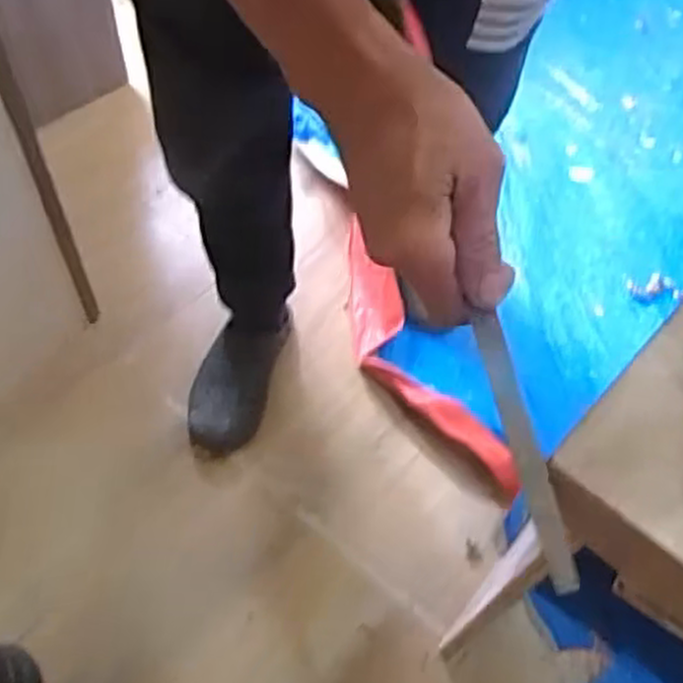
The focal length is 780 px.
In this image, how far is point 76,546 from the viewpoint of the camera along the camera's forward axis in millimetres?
936

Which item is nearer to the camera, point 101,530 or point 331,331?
point 101,530

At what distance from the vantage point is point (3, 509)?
106.1 centimetres

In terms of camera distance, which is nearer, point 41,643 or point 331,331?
point 41,643

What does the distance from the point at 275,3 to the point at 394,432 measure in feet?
2.564

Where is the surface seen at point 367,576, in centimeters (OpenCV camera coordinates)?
(3.2, 29.6, 95.4)

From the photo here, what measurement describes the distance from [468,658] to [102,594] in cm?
44.4

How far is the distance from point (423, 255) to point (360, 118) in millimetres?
66

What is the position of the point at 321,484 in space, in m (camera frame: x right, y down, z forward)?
(-0.027, 0.193, 1.026)

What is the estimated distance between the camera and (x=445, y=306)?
1.197 ft

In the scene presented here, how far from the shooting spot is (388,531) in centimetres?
99.2

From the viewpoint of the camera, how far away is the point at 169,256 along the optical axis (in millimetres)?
1248

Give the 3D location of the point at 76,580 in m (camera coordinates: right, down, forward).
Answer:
(-0.321, 0.289, 0.900)

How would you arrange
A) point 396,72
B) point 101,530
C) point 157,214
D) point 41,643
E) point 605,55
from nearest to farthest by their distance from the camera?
1. point 396,72
2. point 41,643
3. point 101,530
4. point 157,214
5. point 605,55

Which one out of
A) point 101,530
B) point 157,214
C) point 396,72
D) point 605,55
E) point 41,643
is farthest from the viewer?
point 605,55

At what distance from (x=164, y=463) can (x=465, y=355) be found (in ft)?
1.495

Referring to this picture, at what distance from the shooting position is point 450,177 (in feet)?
1.144

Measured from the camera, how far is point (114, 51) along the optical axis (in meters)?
1.435

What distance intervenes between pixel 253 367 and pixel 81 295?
283 millimetres

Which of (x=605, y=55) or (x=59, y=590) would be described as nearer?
(x=59, y=590)

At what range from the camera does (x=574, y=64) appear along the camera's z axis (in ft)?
5.132

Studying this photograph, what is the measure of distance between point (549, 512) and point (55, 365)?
976mm

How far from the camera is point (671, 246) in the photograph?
1.299m
